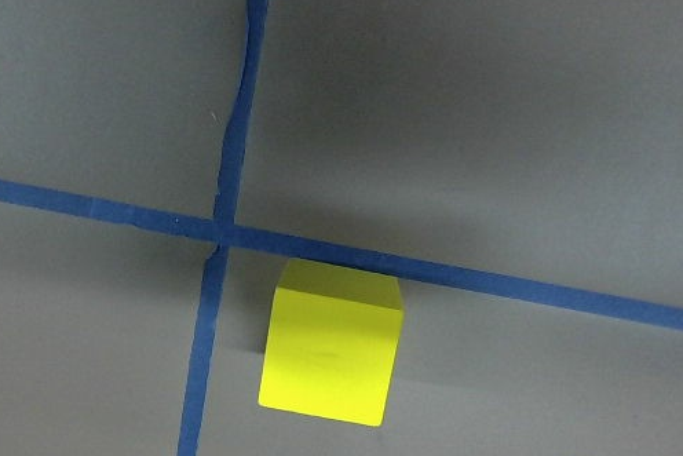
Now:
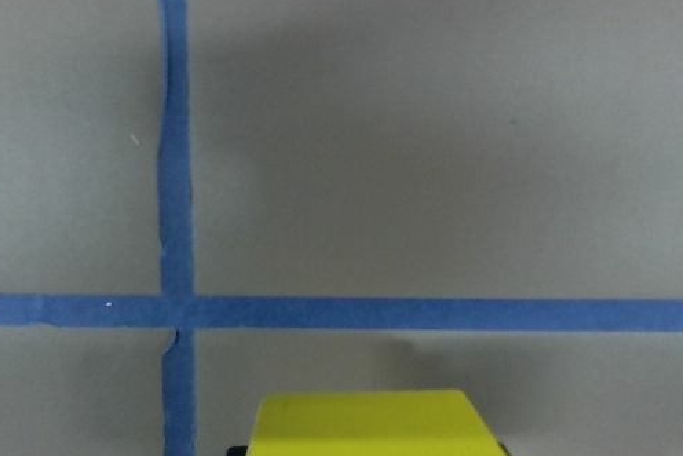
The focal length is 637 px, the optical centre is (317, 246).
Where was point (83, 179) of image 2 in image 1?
[174, 135]
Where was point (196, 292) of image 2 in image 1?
[235, 222]
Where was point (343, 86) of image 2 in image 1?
[355, 104]
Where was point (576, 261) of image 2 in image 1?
[487, 246]
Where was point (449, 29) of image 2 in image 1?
[431, 79]
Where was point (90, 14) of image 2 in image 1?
[197, 27]
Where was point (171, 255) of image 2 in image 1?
[223, 195]
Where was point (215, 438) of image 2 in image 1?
[230, 320]
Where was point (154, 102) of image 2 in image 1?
[230, 93]
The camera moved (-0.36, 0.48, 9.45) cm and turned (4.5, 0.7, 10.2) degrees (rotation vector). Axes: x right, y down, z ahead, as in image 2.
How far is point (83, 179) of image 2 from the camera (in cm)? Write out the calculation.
Match in image 1: (174, 135)
Lens distortion: small
Without the rotation = (174, 135) rotated by (-4.5, -0.7, -10.2) degrees = (154, 213)
Disparity in x = 154 − 83 = 71 px
Pixels from centre = 154 − 317 = -163 px
Depth = (focal length × move right − pixels from centre × move ahead) ÷ disparity = (637 × (-0.36) − (-163) × 9.45) ÷ 71 = (-229.32 − (-1540.35)) ÷ 71 = 1311.03 ÷ 71 = 18.5 cm
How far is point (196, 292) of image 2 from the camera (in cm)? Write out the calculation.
Match in image 1: (235, 222)
Lens distortion: small
Without the rotation = (235, 222) rotated by (-4.5, -0.7, -10.2) degrees = (229, 287)
Disparity in x = 229 − 196 = 33 px
Pixels from centre = 229 − 317 = -88 px
Depth = (focal length × move right − pixels from centre × move ahead) ÷ disparity = (637 × (-0.36) − (-88) × 9.45) ÷ 33 = (-229.32 − (-831.6)) ÷ 33 = 602.28 ÷ 33 = 18.3 cm
